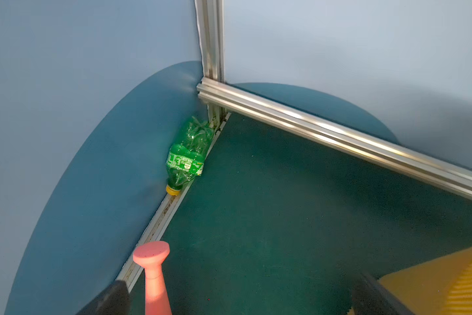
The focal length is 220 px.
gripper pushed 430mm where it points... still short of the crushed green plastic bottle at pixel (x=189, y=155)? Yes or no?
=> No
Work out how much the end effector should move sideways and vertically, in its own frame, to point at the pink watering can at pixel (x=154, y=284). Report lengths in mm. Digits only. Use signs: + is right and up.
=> (-94, -153)
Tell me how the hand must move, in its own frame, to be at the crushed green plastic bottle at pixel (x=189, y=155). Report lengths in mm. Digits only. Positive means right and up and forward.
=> (-85, -98, 316)
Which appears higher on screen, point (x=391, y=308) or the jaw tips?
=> The jaw tips
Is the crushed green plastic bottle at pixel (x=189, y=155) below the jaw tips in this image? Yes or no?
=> No
